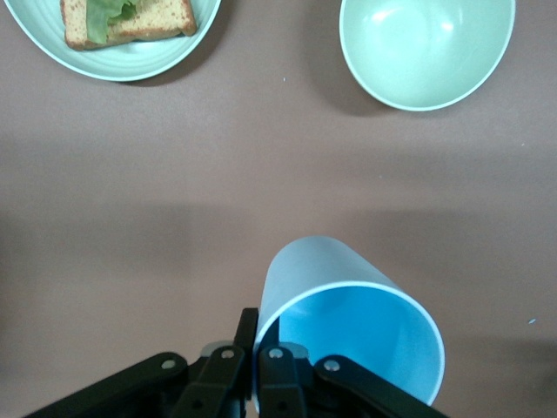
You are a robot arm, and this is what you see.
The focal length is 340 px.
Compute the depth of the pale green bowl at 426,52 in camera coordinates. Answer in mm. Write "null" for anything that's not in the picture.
305 millimeters.
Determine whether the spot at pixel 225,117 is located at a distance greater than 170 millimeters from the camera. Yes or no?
Yes.
